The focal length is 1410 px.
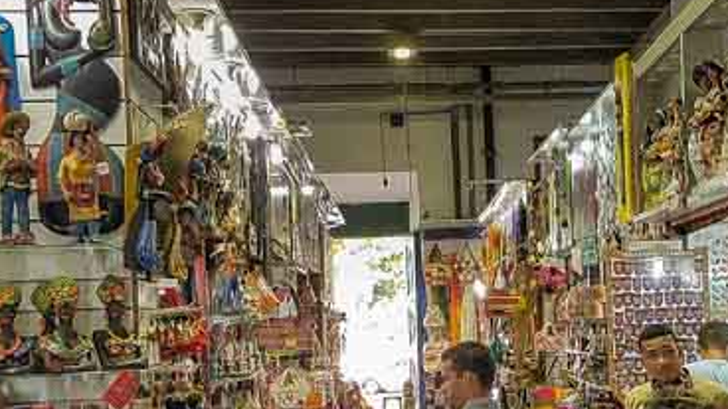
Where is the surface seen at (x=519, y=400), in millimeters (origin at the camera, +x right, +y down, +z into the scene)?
(1748, 2214, 15843)

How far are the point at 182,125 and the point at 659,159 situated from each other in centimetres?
373

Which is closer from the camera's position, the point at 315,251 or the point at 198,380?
the point at 198,380

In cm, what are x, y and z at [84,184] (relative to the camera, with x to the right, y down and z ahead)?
(-95, -7, 502)

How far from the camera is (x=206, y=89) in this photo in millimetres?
7452

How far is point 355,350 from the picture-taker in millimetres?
21460

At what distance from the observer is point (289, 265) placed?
10.8 m

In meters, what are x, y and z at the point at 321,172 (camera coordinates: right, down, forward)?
(-0.53, -0.41, 18.50)

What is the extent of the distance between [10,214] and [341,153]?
13659mm

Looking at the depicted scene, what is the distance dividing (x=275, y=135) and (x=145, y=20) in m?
4.66

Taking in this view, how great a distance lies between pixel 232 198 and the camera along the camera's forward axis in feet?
24.0

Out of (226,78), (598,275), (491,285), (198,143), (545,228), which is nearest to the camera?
(198,143)

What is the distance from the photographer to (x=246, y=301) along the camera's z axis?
8.01 metres

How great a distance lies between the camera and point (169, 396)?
6028 mm

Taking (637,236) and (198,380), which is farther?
(637,236)

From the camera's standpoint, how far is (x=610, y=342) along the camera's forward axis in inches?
364

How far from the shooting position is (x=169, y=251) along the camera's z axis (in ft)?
17.8

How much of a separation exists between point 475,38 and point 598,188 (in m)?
4.95

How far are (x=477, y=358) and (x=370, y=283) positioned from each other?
1574 centimetres

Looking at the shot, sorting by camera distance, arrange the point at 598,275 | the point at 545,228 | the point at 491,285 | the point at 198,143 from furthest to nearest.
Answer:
the point at 491,285
the point at 545,228
the point at 598,275
the point at 198,143

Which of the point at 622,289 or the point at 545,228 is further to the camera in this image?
the point at 545,228

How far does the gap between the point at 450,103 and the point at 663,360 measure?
12305mm

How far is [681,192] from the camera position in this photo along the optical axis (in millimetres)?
7697
